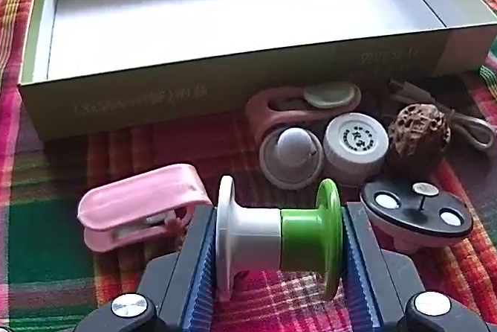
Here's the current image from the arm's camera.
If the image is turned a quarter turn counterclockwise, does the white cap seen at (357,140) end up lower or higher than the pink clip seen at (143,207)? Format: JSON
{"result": "higher"}

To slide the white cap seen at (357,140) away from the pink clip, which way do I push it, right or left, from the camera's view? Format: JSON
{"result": "right"}

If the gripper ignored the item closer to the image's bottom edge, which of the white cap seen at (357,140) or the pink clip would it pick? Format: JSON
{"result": "the white cap"}

